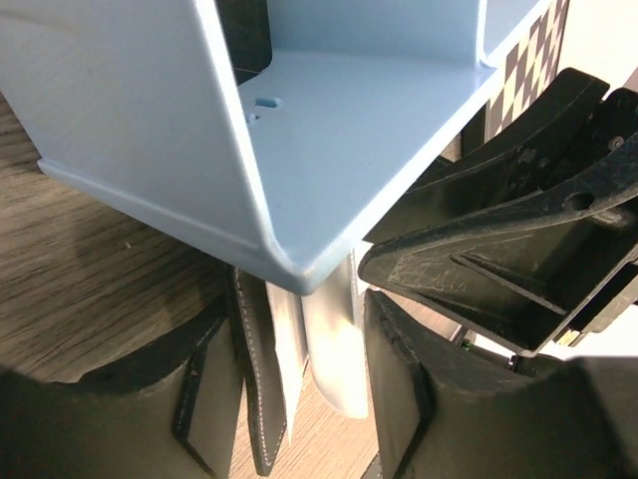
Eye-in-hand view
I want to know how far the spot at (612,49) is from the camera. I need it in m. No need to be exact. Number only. 0.59
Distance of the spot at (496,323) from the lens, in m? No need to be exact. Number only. 0.18
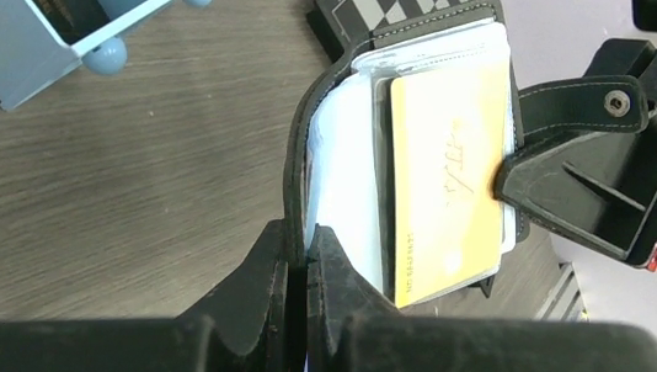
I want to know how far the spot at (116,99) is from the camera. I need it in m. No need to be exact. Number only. 0.27
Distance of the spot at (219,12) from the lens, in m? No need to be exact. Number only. 0.34
